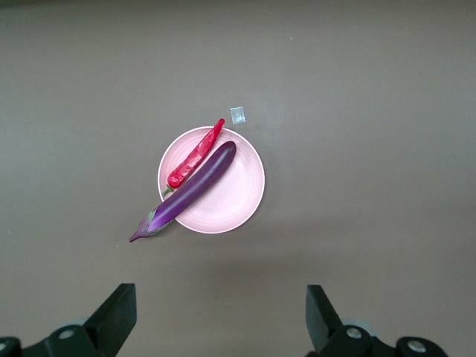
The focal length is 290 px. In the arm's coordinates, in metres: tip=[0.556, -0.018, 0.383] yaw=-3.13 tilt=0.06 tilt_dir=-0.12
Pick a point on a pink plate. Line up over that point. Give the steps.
Pink plate: at (232, 201)
Going straight down, the gripper lands at: (246, 198)
Gap right in the picture ≈ -0.027 m
Gap up in the picture ≈ -0.005 m
Picture right, in the arm's axes = (cos(yaw), sin(yaw)) = (cos(-3.13), sin(-3.13)) = (-1.000, -0.012)
Picture up, in the arm's axes = (-sin(yaw), cos(yaw)) = (0.012, -1.000)
Move = gap right × picture right + gap up × picture up = -0.027 × (-1.000, -0.012) + (-0.005) × (0.012, -1.000) = (0.027, 0.005) m
Goal = tip + move = (0.556, -0.018) + (0.027, 0.005) = (0.583, -0.013) m
Distance to move = √(0.027² + 0.005²) = 0.027 m
Already lined up (within 0.02 m)? 0.027 ≥ 0.02, so no
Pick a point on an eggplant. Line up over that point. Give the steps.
Eggplant: at (210, 172)
Going straight down, the gripper lands at: (246, 198)
Gap right in the picture ≈ -0.060 m
Gap up in the picture ≈ 0.051 m
Picture right, in the arm's axes = (cos(yaw), sin(yaw)) = (cos(-3.13), sin(-3.13)) = (-1.000, -0.012)
Picture up, in the arm's axes = (-sin(yaw), cos(yaw)) = (0.012, -1.000)
Move = gap right × picture right + gap up × picture up = -0.060 × (-1.000, -0.012) + 0.051 × (0.012, -1.000) = (0.061, -0.050) m
Goal = tip + move = (0.556, -0.018) + (0.061, -0.050) = (0.617, -0.068) m
Distance to move = √(0.061² + (-0.050)²) = 0.079 m
Already lined up (within 0.02 m)? 0.079 ≥ 0.02, so no
